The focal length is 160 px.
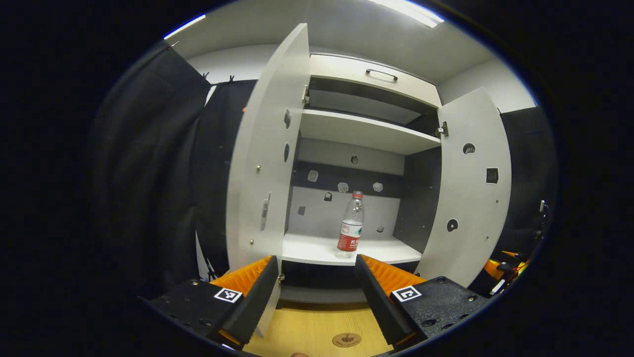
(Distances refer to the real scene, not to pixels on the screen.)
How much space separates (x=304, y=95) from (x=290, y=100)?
170 mm

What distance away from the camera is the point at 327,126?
0.495 metres

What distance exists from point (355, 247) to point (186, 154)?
971 millimetres

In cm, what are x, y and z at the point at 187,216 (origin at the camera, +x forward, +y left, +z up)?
(64.9, 72.4, -22.6)

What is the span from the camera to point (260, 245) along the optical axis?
191 millimetres

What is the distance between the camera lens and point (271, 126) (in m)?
0.186

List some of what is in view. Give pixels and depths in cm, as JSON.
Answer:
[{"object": "bottle", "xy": [350, 225], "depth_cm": 40.3}]

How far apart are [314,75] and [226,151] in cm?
67.4

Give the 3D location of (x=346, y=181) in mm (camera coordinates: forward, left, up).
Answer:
(669, -128, -4)

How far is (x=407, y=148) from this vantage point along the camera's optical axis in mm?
556

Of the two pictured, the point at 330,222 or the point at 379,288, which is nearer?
the point at 379,288

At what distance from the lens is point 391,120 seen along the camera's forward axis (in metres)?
0.639

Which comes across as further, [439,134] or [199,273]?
[199,273]

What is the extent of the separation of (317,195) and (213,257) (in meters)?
0.852

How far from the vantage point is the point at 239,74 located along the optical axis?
85.5 cm

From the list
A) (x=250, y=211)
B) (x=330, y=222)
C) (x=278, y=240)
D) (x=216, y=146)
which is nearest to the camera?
(x=250, y=211)

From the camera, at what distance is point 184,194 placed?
0.642 meters

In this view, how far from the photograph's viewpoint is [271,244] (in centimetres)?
24.8
